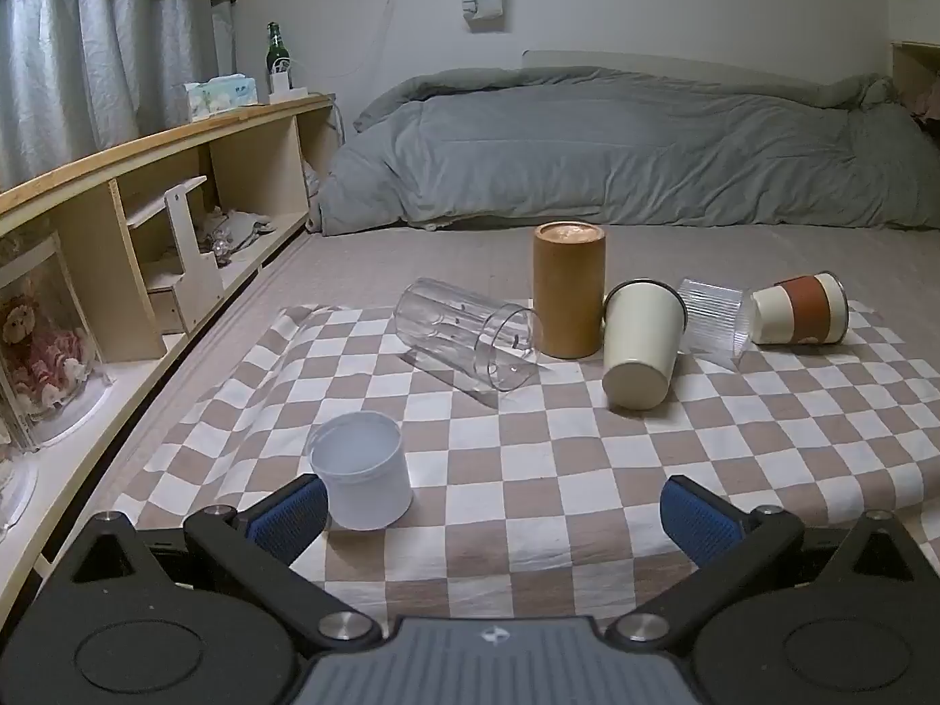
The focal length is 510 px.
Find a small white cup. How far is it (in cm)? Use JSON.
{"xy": [358, 455], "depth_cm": 32.4}
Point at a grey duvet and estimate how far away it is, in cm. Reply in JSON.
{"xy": [496, 147], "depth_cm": 106.2}
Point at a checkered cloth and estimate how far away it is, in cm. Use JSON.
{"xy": [534, 513], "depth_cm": 32.6}
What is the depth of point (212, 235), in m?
0.85
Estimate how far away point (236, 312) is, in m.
0.71
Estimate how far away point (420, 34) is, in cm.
121.1
